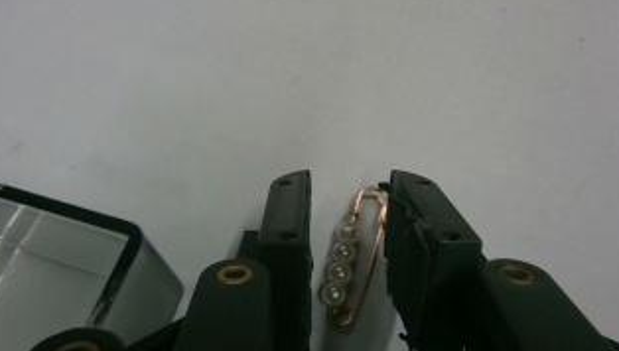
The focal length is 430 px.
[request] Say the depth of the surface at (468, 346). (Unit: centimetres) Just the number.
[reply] 6.5
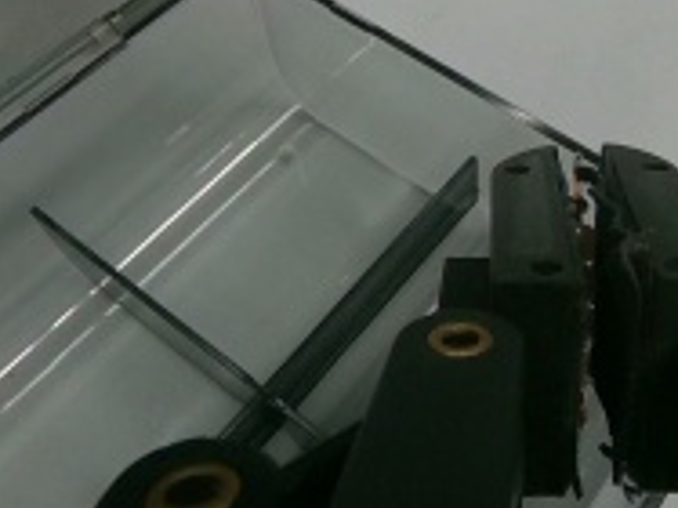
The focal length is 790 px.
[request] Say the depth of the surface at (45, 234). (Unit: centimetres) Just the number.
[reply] 18.4
